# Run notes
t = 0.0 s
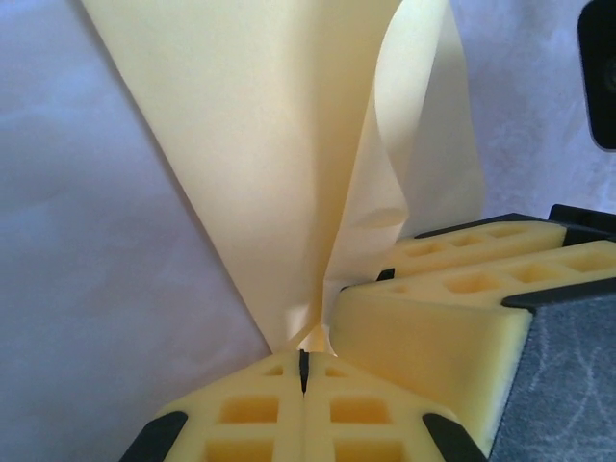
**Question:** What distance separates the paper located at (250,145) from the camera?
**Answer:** Approximately 8.0 cm

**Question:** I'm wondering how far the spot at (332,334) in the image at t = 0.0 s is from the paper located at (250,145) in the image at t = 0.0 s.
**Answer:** Approximately 4.9 cm

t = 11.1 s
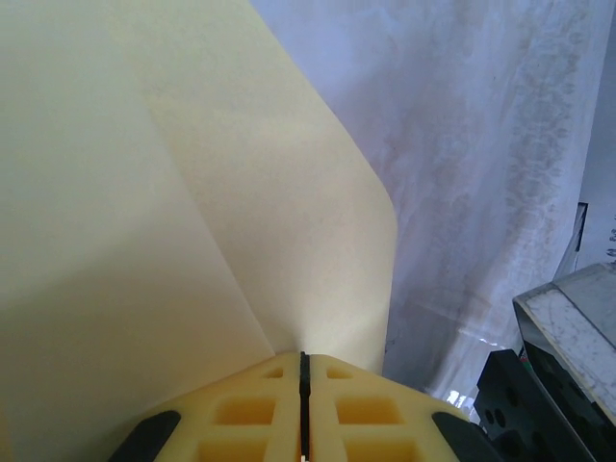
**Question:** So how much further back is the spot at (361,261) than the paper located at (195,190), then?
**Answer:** Approximately 4.6 cm

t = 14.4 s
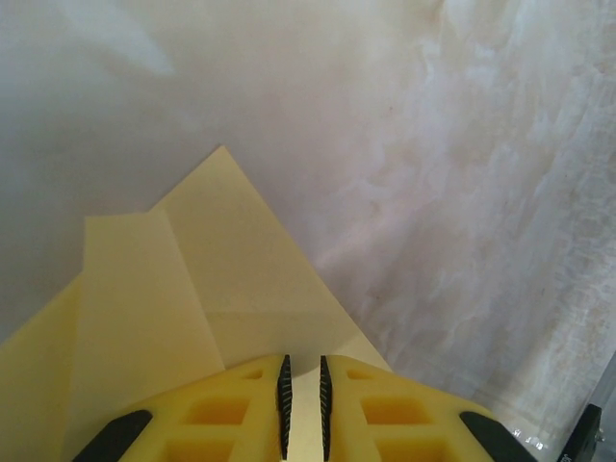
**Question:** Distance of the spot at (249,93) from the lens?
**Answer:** Approximately 7.5 cm

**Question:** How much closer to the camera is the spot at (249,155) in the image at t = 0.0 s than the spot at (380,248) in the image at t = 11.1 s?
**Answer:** 3.8 cm

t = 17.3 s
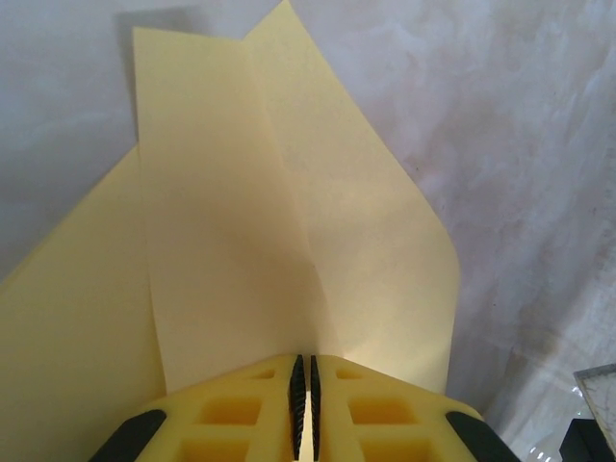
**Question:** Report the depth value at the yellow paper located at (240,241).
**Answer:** Approximately 7.9 cm

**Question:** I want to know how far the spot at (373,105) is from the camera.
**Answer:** Approximately 9.2 cm

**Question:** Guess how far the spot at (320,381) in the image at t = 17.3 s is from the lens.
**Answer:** Approximately 7.5 cm

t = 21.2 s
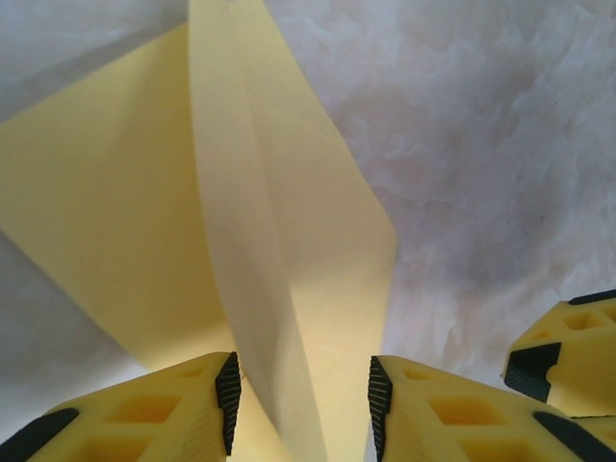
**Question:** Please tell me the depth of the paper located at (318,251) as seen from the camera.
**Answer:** Approximately 13.8 cm

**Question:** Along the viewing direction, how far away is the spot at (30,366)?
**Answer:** Approximately 9.6 cm

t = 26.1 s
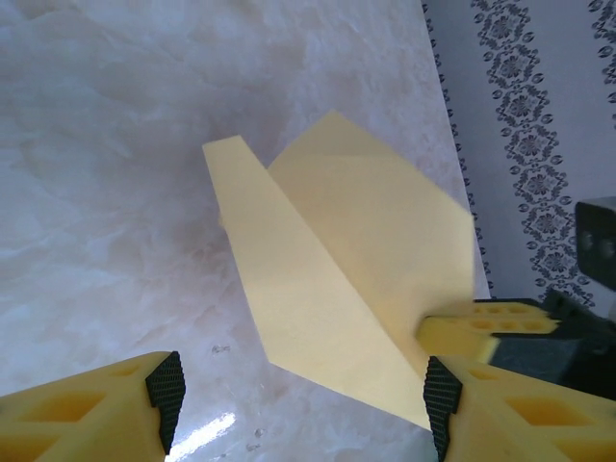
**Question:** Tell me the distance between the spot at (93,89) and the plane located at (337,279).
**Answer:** Approximately 19.3 cm

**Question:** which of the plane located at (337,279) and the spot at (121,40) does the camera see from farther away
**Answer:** The spot at (121,40)

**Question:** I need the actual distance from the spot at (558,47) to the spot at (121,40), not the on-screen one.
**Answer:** Approximately 55.6 cm

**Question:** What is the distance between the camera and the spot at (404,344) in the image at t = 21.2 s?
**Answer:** Approximately 16.8 cm

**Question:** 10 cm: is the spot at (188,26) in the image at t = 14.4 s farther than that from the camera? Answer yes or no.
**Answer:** No

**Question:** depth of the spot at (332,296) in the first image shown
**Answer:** Approximately 9.3 cm

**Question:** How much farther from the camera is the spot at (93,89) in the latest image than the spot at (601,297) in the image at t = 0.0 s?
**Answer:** 17.3 cm

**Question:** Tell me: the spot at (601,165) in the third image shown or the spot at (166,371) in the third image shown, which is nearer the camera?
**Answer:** The spot at (166,371) in the third image shown

